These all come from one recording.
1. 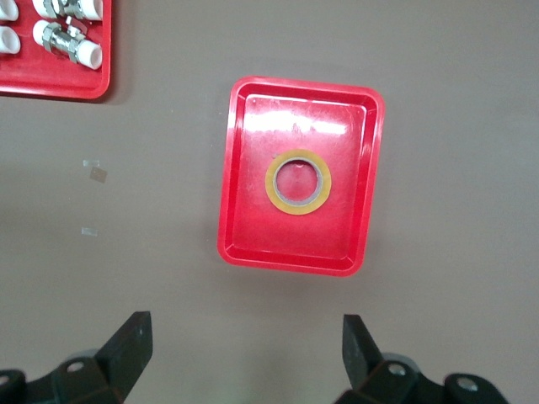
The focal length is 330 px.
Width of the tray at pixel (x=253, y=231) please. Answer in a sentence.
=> Width-wise, the tray at pixel (x=253, y=231) comes in at 10.4 inches.
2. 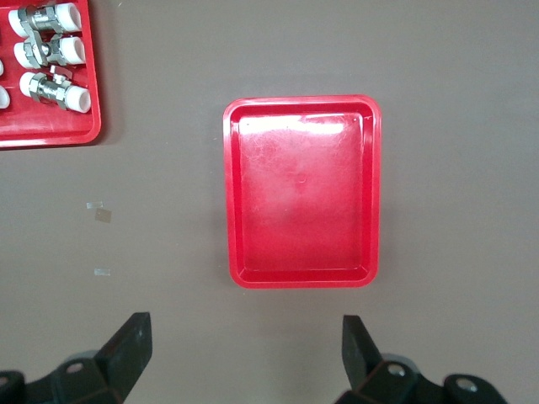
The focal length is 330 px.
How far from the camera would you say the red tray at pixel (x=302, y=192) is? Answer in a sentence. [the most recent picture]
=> From where the picture was taken, the red tray at pixel (x=302, y=192) is about 23.1 inches away.
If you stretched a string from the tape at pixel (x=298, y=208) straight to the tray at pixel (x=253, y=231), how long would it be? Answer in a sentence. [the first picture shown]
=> The 3D distance between the tape at pixel (x=298, y=208) and the tray at pixel (x=253, y=231) comes to 4.1 inches.
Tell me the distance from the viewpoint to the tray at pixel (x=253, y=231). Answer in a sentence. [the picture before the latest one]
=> Looking through the camera, the tray at pixel (x=253, y=231) is about 24.1 inches away.
